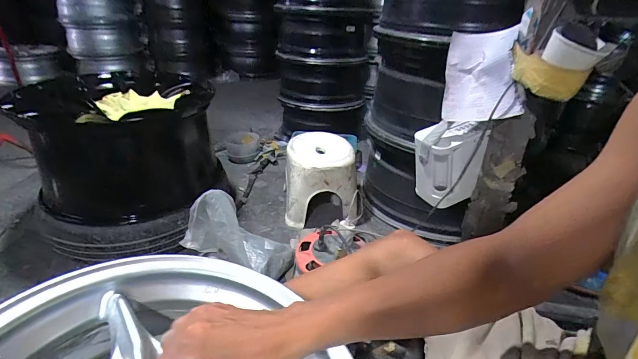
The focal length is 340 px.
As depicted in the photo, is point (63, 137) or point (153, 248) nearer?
point (63, 137)

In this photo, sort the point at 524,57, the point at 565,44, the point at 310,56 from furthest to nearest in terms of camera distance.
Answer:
1. the point at 310,56
2. the point at 524,57
3. the point at 565,44

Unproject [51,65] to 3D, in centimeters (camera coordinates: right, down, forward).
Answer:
(-168.2, -71.3, 210.5)

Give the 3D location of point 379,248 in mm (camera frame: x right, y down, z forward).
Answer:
(111, 128, 621)

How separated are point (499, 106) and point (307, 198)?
1.932 ft

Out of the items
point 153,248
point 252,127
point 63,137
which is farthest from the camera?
point 252,127

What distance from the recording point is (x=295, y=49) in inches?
51.69

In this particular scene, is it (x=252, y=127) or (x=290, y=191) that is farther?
(x=252, y=127)

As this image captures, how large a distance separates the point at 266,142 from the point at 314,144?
44.7cm

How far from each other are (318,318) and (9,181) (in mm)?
1338

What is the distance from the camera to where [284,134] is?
1.530 m

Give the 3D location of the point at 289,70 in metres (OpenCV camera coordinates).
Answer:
(-0.123, -0.451, 1.385)

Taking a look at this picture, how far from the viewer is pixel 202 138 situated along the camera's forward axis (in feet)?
3.661

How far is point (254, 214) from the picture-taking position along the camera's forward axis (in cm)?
111.9

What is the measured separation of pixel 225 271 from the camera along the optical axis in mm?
463

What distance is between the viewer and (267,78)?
212.0cm

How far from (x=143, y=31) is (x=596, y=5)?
2.188m

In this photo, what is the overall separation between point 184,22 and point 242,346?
6.278ft

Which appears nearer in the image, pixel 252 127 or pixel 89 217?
pixel 89 217

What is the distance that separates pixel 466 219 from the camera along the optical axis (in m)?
0.794

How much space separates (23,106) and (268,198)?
0.718 m

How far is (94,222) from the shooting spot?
83.9cm

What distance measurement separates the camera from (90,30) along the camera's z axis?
2.034 meters
